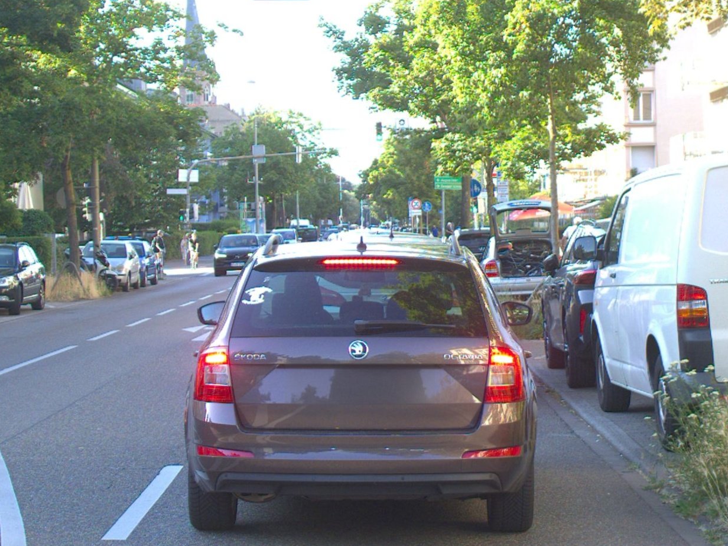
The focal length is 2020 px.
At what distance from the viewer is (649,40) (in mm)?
27910

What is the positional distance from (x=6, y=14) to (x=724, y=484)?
924 inches

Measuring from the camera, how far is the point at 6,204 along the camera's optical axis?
189 feet

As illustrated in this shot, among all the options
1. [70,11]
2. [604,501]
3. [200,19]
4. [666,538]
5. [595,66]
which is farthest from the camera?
[200,19]

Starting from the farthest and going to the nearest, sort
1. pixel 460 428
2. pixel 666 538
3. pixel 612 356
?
pixel 612 356
pixel 666 538
pixel 460 428

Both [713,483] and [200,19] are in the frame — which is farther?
[200,19]

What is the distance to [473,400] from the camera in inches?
362

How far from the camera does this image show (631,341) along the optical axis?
50.4 feet

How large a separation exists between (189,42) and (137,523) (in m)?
40.6

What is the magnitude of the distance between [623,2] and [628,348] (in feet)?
44.0

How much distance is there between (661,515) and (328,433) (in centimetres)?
276

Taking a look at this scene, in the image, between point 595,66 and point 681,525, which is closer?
point 681,525

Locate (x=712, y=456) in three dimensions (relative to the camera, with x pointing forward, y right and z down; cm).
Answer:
(1095, 189, 99)

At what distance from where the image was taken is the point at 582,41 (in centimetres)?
2951

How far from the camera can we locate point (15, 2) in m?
33.0

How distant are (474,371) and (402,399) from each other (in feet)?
1.13

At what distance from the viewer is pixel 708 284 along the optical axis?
1279 cm

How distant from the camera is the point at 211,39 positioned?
50454 millimetres

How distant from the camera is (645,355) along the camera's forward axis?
1480 centimetres

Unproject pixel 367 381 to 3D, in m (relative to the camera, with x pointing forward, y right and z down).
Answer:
(9.16, 0.01, 0.49)

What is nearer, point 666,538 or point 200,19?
point 666,538

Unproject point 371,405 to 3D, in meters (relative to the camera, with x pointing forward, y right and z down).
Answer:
(9.12, 0.03, 0.59)

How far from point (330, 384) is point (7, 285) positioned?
32745mm
